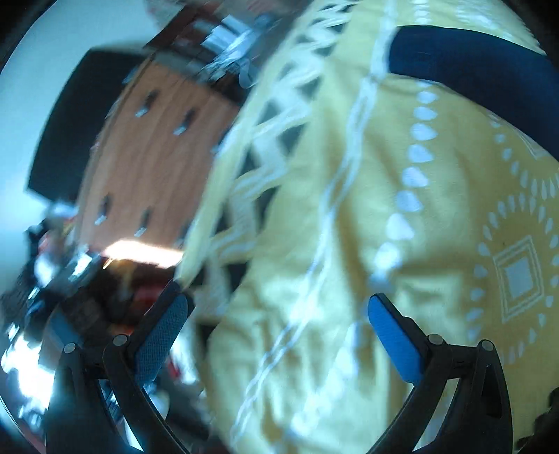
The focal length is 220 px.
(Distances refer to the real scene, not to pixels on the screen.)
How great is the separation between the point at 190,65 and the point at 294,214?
107.3cm

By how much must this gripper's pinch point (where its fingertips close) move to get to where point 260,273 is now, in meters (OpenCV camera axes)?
(-0.021, 0.010, 0.110)

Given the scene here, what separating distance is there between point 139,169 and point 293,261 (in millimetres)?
716

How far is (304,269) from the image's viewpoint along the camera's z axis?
203mm

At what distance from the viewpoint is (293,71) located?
0.297 meters

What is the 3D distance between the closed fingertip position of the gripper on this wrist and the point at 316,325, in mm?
72

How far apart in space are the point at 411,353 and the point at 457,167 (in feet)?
0.495

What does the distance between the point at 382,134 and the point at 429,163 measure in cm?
5.9

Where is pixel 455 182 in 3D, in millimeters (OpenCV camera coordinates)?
(141, -40, 124)

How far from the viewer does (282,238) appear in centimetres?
23.1

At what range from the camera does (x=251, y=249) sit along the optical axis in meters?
0.261

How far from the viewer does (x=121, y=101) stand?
476mm

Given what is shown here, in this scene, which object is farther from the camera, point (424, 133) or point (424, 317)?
point (424, 133)

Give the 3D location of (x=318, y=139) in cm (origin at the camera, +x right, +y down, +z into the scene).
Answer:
(4.7, -10.9, 23.1)

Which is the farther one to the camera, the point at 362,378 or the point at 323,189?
the point at 323,189

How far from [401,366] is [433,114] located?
21.0 centimetres

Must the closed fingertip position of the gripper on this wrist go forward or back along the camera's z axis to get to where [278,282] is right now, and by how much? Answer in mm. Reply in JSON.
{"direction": "forward", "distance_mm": 90}

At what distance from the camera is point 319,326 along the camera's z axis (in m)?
0.173

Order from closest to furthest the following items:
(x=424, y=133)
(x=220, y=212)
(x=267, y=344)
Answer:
(x=424, y=133) → (x=267, y=344) → (x=220, y=212)

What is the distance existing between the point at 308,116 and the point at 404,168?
15.0cm

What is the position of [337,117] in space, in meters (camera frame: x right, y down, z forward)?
(0.069, -0.136, 0.219)

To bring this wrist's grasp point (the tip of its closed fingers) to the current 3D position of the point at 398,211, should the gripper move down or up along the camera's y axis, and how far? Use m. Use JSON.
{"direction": "up", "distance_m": 0.055}

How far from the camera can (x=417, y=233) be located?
14.2 centimetres

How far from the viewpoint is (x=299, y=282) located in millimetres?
202

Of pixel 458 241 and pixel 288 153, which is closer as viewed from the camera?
pixel 458 241

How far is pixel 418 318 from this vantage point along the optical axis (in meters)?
0.124

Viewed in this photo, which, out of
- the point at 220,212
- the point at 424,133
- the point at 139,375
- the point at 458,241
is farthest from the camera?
the point at 220,212
